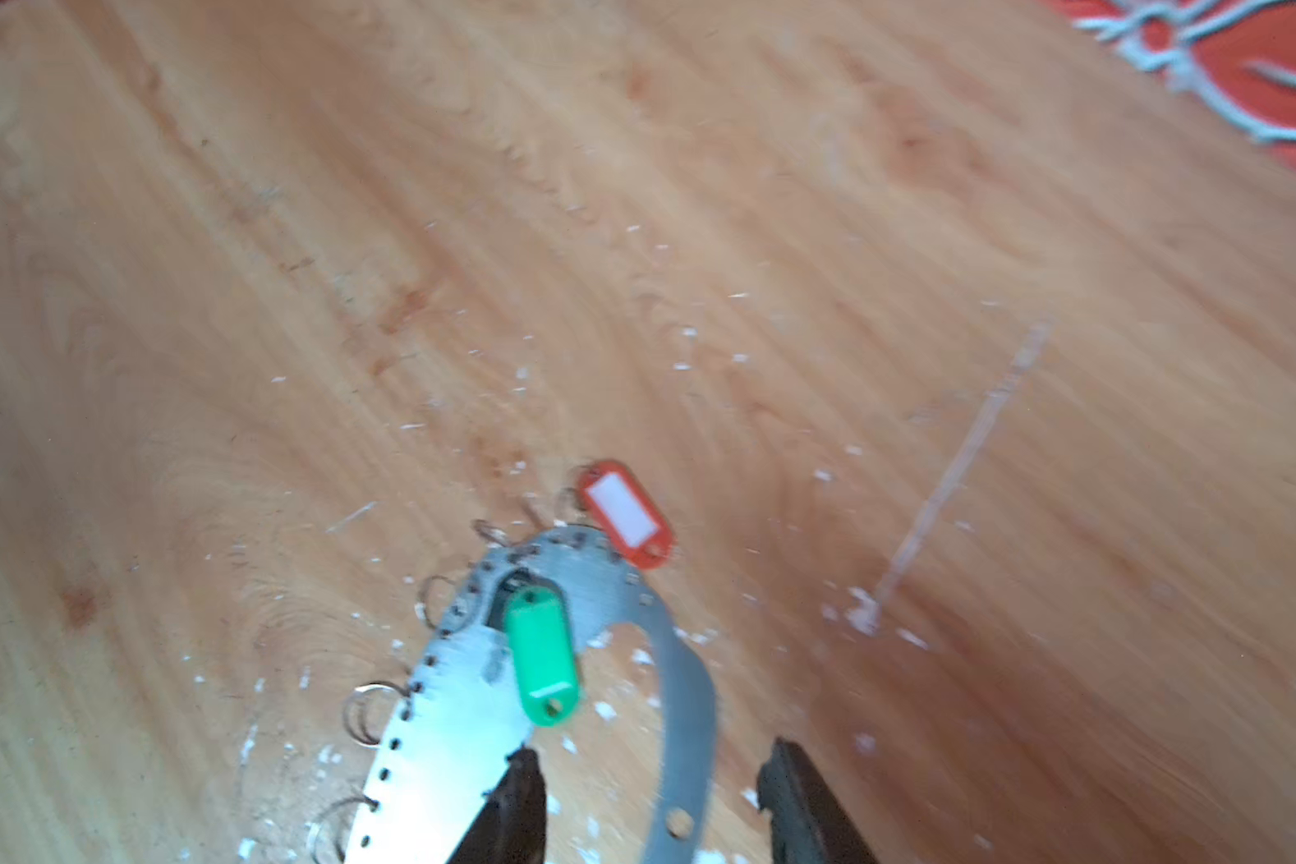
**Question:** need width of the green-tagged key
Give it in inches. Just the number.
**Answer:** 0.9

**Question:** Estimate, in the real 3D scene, the distance from the orange-red oblong plastic key tag at (609, 489) to the green-tagged key at (533, 613). Give it in inches. Just the number.
**Answer:** 2.2

**Question:** So how far away from us is the green-tagged key in this picture, in inches? Just the number.
**Answer:** 8.6

